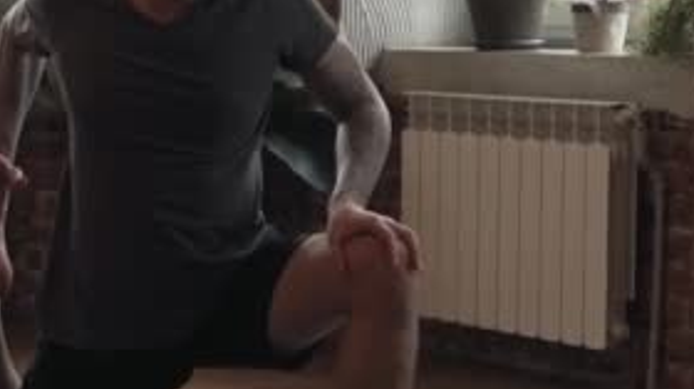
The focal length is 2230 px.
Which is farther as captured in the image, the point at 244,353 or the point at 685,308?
the point at 685,308

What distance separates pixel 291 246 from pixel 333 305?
7.9 inches

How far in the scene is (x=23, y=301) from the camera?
6.30m

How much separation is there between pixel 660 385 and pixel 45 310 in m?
2.10

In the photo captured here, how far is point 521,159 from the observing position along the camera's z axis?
5249 mm

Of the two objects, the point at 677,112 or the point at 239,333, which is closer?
the point at 239,333

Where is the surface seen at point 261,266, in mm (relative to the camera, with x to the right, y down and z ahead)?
(-127, 107, 3316)

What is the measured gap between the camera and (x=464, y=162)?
5425mm

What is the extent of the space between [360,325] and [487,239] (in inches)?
88.3

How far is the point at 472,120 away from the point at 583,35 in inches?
13.4

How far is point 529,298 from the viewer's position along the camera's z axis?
5.26m

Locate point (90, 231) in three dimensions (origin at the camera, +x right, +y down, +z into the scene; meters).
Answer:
(-0.38, 0.06, 3.35)

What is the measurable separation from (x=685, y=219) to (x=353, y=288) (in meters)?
2.06

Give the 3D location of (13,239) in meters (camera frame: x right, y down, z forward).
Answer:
(-0.94, 0.13, 6.28)

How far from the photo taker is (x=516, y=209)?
528 cm

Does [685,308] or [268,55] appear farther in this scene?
[685,308]

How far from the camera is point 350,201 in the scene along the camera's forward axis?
127 inches

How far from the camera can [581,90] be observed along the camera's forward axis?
5276 millimetres

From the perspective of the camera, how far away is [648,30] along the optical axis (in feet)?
16.7

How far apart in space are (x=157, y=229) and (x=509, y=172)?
2.09 m

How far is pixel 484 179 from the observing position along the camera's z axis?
5.36 metres
